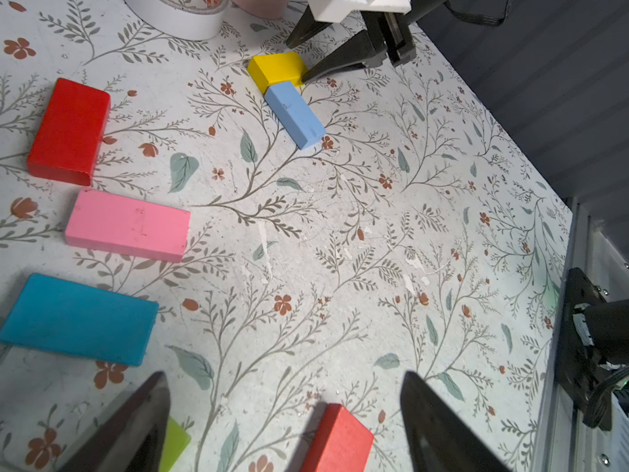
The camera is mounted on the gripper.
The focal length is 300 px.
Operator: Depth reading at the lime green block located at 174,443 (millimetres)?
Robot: 138 mm, roughly.
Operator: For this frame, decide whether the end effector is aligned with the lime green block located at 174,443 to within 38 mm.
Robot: no
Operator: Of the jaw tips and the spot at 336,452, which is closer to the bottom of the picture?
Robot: The spot at 336,452 is closer to the bottom edge than the jaw tips.
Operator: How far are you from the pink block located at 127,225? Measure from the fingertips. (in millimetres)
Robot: Close to 124 mm.
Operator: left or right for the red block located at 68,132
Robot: The answer is left.
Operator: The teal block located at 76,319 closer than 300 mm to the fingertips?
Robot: yes
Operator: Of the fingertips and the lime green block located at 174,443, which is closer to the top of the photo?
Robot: The fingertips are closer to the top edge than the lime green block located at 174,443.
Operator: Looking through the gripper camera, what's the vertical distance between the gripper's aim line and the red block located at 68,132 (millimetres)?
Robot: About 51 mm up.
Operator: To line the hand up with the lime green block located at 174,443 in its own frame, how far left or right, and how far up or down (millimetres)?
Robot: Move the gripper 51 mm left and 62 mm down.
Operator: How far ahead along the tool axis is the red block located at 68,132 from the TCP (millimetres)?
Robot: That'd be 114 mm.
